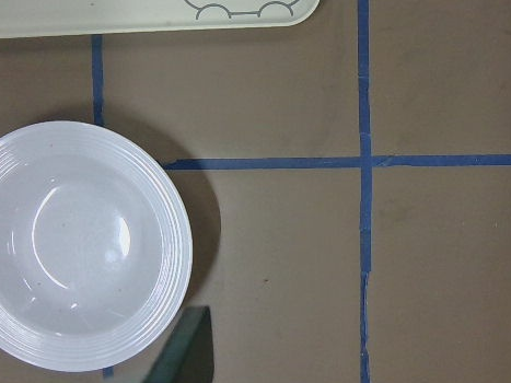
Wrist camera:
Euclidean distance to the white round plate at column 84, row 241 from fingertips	39 centimeters.
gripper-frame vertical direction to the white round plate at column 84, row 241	Down.
